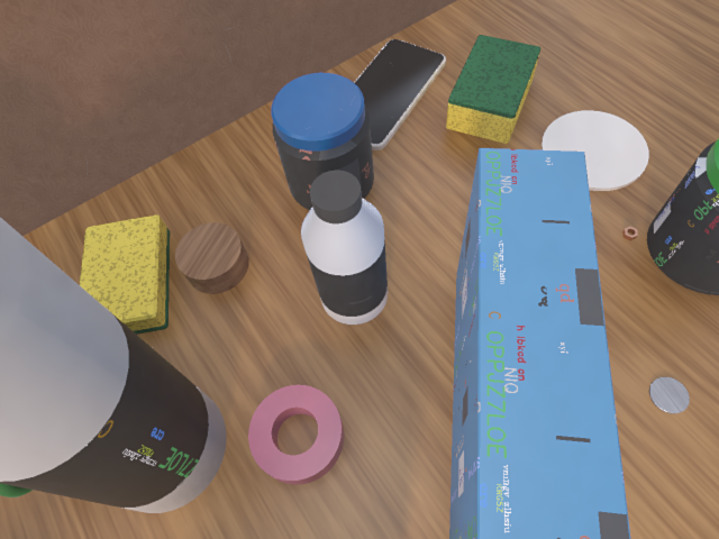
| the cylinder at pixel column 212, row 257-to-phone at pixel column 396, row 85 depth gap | 104 mm |
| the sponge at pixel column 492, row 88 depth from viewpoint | 476 mm |
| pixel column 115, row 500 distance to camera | 295 mm |
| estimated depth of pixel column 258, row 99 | 848 mm |
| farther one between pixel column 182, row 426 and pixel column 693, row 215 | pixel column 693, row 215 |
